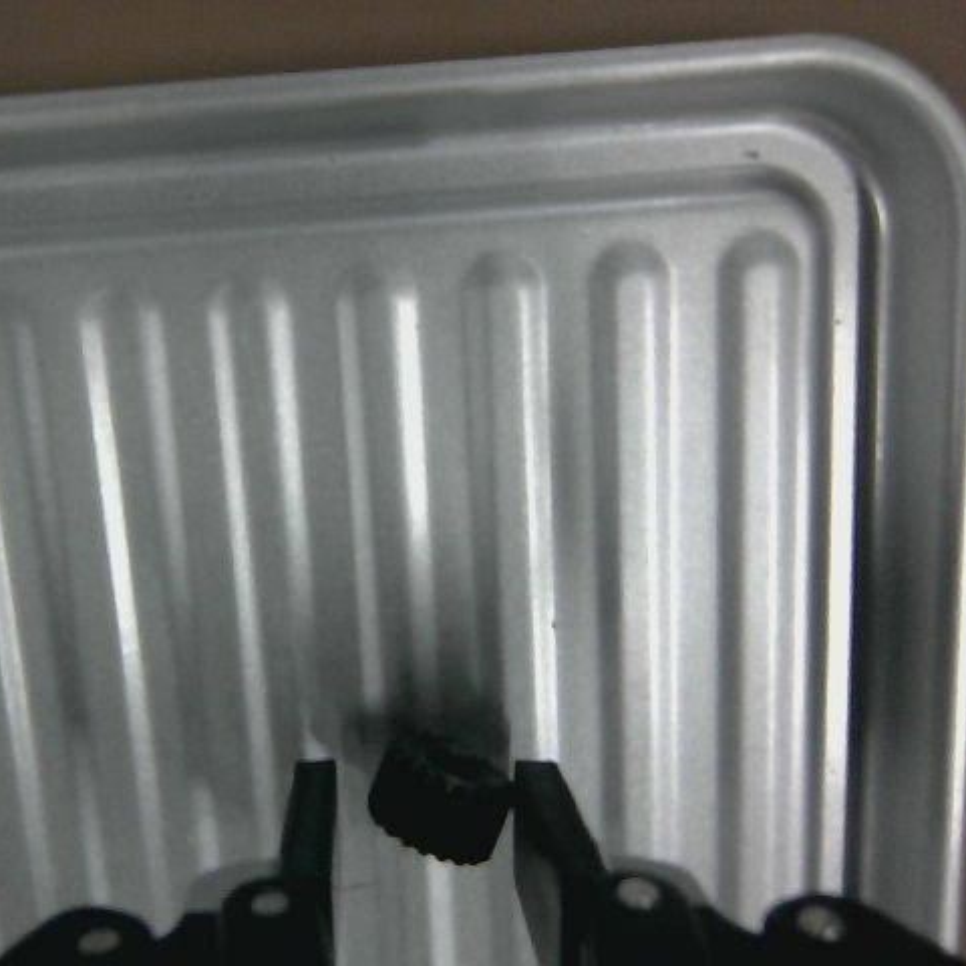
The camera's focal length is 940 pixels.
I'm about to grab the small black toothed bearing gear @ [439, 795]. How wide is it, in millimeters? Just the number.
22
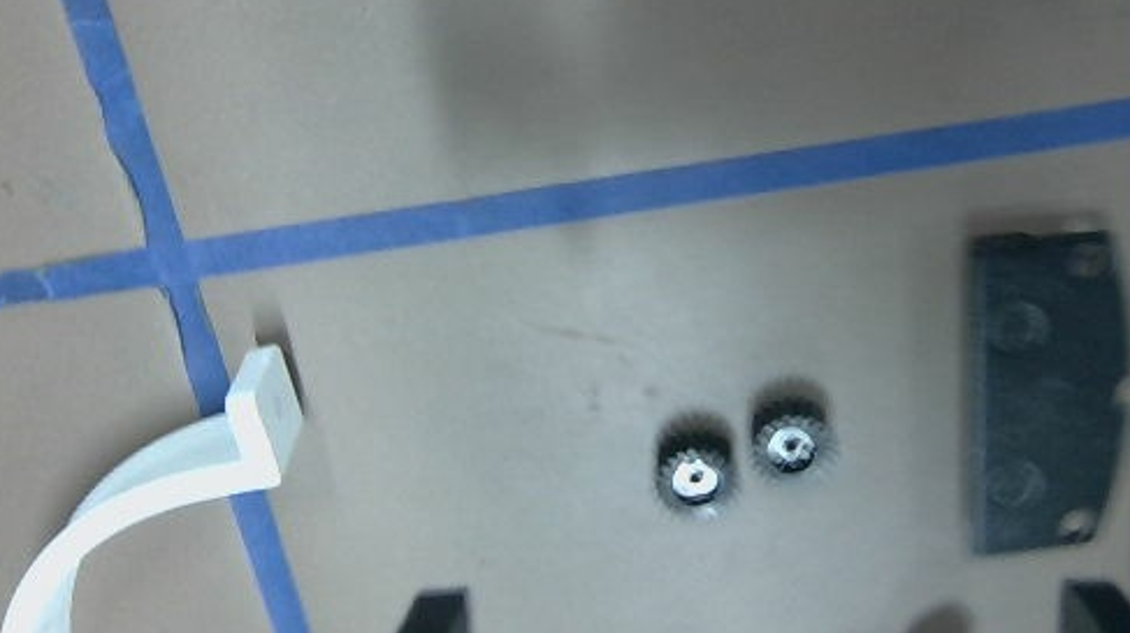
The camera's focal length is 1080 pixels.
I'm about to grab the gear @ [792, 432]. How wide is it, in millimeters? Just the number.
20
